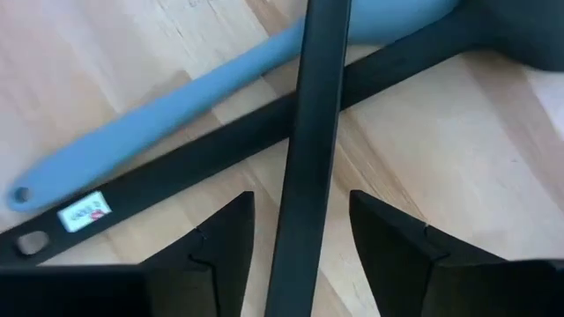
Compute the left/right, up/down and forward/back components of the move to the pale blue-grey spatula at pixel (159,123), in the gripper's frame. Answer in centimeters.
left 6.9 centimeters, up 2.2 centimeters, forward 3.9 centimeters

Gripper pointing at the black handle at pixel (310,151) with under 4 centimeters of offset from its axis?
yes

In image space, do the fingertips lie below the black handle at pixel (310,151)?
yes

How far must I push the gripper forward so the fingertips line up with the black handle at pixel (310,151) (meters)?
about 0.017 meters

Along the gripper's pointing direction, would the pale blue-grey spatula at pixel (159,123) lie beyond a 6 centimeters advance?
no

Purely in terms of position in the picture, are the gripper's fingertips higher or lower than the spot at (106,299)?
higher

